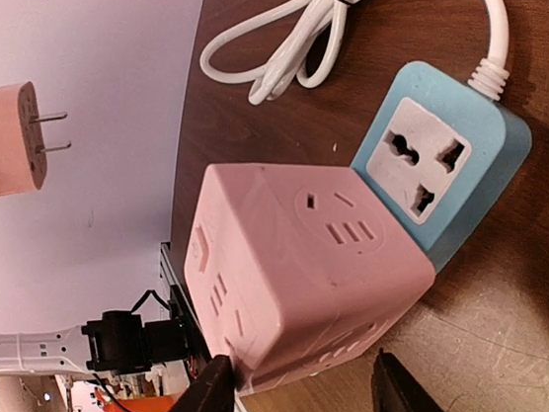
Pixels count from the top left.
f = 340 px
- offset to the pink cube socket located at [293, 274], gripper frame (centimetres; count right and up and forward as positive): [+0, +4, +0]
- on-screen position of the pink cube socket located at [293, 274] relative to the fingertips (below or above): above
